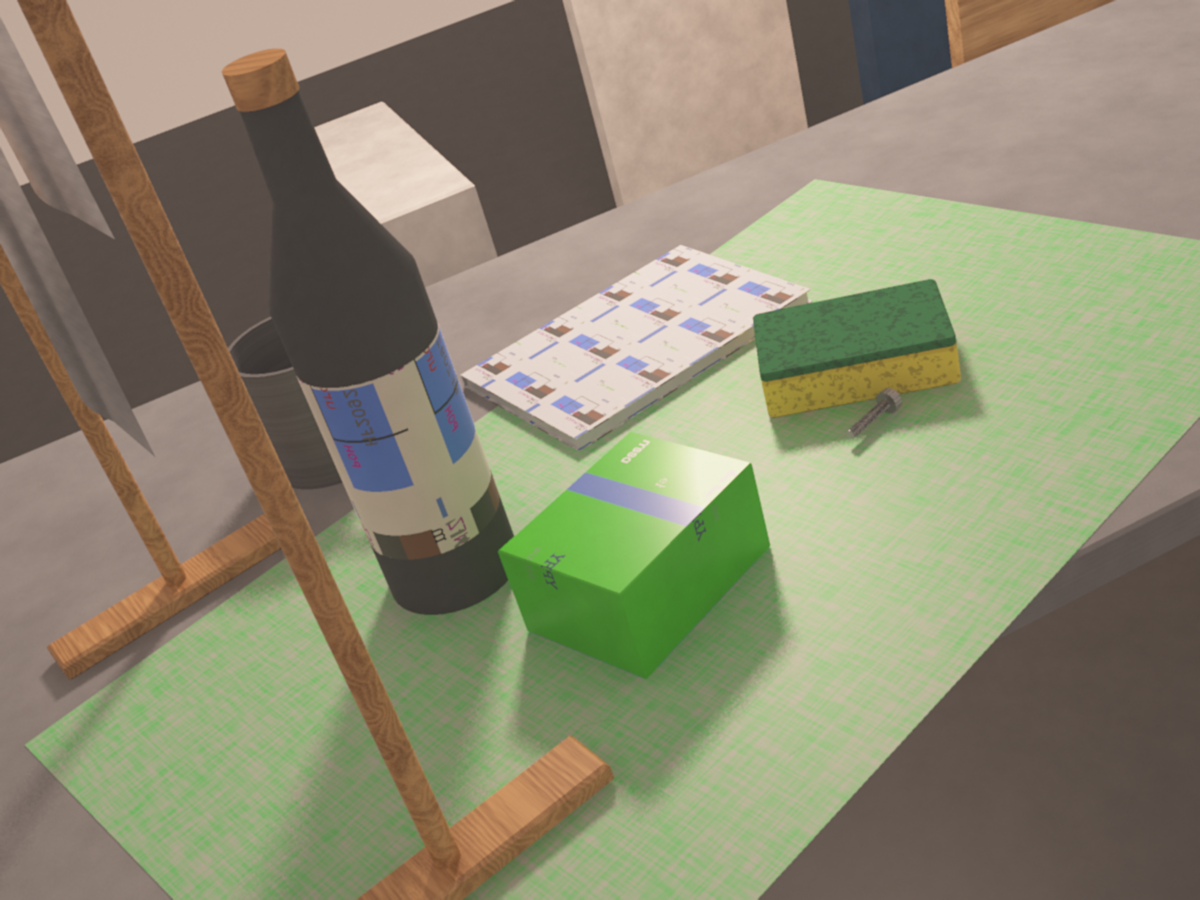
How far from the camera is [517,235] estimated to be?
342.8 cm

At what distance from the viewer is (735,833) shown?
57.8 centimetres

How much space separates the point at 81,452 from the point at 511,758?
518 mm

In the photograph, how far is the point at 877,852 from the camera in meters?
1.673

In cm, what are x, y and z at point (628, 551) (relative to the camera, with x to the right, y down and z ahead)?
(1.4, 4.9, 66.0)

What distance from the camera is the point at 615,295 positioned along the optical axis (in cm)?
98.1

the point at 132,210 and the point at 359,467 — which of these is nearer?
the point at 132,210

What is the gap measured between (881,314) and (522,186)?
294.6cm

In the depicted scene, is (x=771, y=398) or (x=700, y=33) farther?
(x=700, y=33)

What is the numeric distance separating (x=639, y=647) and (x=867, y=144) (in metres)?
0.602

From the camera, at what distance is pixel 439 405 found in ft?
2.267

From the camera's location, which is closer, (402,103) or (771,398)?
(771,398)

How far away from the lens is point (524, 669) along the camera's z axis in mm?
695

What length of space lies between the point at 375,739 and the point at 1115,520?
1.239ft

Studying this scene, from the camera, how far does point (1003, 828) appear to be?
5.434 feet

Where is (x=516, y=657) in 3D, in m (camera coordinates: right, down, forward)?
(-0.043, 0.106, 0.704)

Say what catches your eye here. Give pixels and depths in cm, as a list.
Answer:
- bottle (371,362): 66.0 cm
- box (637,551): 65.9 cm

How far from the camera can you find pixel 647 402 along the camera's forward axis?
0.868 m
